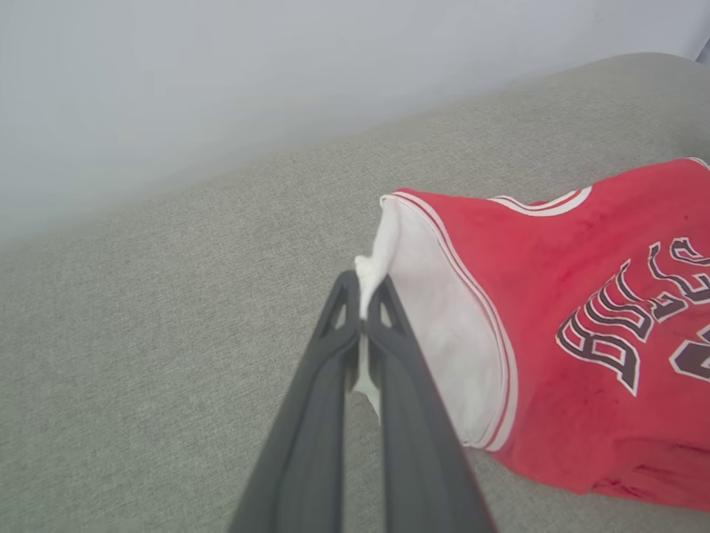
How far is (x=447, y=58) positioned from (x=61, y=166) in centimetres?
57.2

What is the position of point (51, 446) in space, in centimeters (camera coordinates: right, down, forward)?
(-18.0, 10.7, 21.9)

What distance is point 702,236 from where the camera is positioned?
0.262m

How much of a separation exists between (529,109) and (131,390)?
46.6cm

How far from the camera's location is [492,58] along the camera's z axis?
1.985 ft

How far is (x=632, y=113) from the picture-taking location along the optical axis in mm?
383

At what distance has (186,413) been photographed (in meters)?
0.223

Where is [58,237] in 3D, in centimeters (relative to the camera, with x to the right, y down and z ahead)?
(-27.5, -2.7, 34.3)

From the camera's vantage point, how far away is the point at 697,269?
0.247 meters

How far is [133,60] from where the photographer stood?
16.12 inches

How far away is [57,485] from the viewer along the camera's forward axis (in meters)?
0.206

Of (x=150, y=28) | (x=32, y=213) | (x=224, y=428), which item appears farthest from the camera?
(x=32, y=213)

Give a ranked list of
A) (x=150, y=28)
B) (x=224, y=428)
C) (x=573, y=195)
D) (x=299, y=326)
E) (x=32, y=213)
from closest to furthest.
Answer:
(x=224, y=428) → (x=299, y=326) → (x=573, y=195) → (x=150, y=28) → (x=32, y=213)

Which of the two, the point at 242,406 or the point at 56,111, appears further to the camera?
the point at 56,111

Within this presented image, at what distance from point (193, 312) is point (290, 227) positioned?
9.9 centimetres

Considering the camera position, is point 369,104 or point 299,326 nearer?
point 299,326

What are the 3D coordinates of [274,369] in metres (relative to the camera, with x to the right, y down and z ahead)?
(-0.050, 0.065, 0.234)

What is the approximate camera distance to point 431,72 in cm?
57.5

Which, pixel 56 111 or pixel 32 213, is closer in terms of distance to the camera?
pixel 56 111

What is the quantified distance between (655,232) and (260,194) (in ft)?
1.119

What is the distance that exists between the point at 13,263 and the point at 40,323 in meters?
0.097

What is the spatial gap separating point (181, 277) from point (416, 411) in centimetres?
26.6

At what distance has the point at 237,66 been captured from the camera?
45.8 cm
